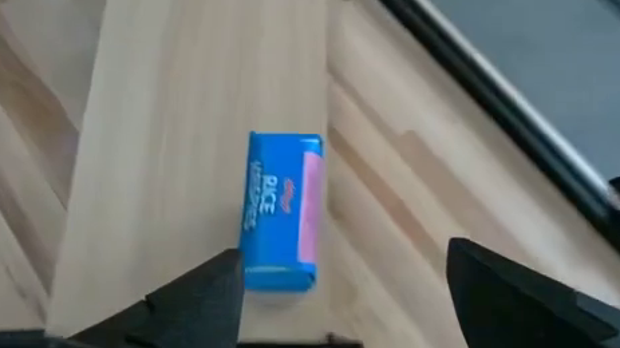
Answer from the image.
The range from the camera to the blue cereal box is 0.203 metres.
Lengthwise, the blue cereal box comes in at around 0.073 metres.
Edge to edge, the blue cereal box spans 0.035 metres.
